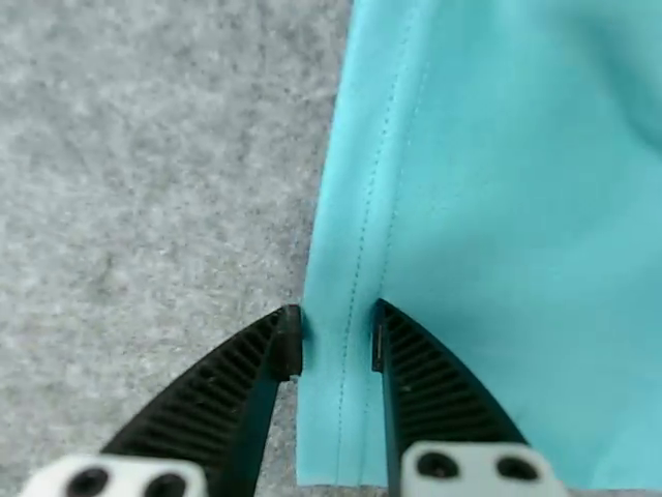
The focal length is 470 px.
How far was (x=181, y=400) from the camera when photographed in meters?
0.092

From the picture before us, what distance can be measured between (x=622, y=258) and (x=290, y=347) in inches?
3.73

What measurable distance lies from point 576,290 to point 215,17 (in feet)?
0.388

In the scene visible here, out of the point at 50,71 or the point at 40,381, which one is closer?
the point at 50,71

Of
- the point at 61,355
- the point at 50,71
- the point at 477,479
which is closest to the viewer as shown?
the point at 477,479

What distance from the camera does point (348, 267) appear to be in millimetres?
125

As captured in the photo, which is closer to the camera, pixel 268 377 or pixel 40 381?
pixel 268 377

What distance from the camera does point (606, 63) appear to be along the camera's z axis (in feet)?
0.375

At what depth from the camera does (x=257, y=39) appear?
0.109 metres

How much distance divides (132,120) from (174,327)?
2.16 inches

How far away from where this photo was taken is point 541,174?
0.123 m

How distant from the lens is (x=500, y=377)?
0.459 feet

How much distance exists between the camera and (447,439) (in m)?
0.081

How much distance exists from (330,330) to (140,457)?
62 millimetres

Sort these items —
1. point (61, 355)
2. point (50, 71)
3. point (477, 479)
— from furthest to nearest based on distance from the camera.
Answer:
1. point (61, 355)
2. point (50, 71)
3. point (477, 479)

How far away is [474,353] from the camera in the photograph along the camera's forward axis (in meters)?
0.137

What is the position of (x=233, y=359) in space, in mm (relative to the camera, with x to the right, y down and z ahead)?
(-19, 26, 105)

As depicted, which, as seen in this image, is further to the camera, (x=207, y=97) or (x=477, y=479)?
(x=207, y=97)

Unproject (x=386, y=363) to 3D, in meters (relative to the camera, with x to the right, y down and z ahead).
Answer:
(0.015, 0.026, 0.103)

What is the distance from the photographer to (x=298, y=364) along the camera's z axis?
4.70 inches

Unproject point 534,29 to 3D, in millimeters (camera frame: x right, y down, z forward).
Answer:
(51, -50, 111)

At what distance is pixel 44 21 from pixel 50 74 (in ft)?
0.036

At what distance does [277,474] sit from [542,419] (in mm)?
83
